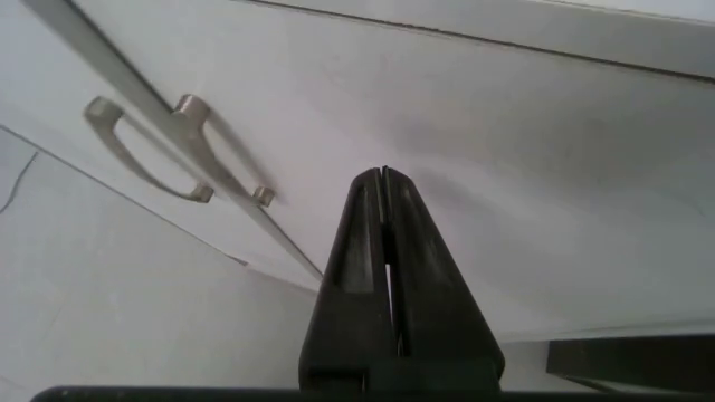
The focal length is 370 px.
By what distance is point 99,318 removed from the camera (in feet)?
3.00

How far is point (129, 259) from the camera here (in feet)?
3.21

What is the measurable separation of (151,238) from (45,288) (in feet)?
0.98

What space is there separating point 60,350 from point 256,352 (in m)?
0.49

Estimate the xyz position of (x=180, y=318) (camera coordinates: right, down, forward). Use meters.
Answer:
(-0.428, 0.293, 0.895)

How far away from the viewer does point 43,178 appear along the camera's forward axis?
44.74 inches

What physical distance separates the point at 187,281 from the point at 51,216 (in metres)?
0.51

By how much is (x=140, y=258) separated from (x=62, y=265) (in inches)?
8.94

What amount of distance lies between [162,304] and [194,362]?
174 millimetres

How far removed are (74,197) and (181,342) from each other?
59.6 centimetres

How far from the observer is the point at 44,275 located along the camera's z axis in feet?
3.25

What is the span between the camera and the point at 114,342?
34.84 inches

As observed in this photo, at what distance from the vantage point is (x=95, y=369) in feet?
2.83

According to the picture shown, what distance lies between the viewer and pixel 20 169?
1165 mm

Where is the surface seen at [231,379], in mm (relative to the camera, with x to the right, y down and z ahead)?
(-278, 406, 823)

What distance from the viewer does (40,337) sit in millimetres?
911

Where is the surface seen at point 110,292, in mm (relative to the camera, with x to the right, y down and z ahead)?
(-635, 240, 944)

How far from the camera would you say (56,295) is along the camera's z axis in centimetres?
95.8
